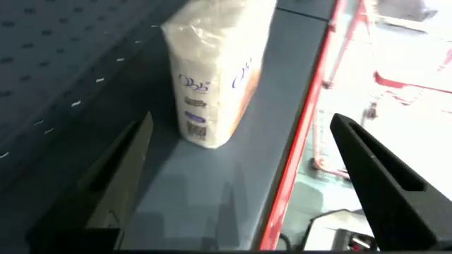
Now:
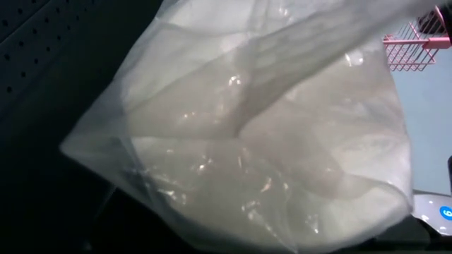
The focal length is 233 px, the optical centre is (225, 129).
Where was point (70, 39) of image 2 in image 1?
[153, 37]
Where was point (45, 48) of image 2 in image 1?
[137, 43]
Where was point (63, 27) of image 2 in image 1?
[151, 28]
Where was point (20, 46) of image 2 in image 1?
[122, 40]
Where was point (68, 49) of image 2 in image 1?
[151, 45]
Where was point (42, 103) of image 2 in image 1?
[129, 85]
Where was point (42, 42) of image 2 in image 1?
[136, 39]
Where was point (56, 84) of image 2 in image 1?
[140, 72]
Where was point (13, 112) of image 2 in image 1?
[110, 88]
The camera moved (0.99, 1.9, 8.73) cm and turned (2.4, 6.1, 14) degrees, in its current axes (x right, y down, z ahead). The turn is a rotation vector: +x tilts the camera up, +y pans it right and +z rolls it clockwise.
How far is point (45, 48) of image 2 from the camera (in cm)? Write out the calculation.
Same point in image 1: (137, 43)
Lens distortion: small
With the camera's turn undone = (137, 43) rotated by (-2.4, -6.1, -14) degrees = (91, 77)
Parallax in x = 91 - 45 = 46 px
Pixels from centre = 91 - 225 = -134 px
Depth = (focal length × move right - pixels from centre × move ahead) / parallax = (233 × 0.99 - (-134) × 8.73) / 46 = (230.67 - (-1169.82)) / 46 = 1400.49 / 46 = 30.4 cm
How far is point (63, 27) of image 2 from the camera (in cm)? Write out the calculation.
Same point in image 1: (151, 28)
Lens distortion: small
With the camera's turn undone = (151, 28) rotated by (-2.4, -6.1, -14) degrees = (102, 59)
Parallax in x = 102 - 63 = 39 px
Pixels from centre = 102 - 225 = -123 px
Depth = (focal length × move right - pixels from centre × move ahead) / parallax = (233 × 0.99 - (-123) × 8.73) / 39 = (230.67 - (-1073.79)) / 39 = 1304.46 / 39 = 33.4 cm
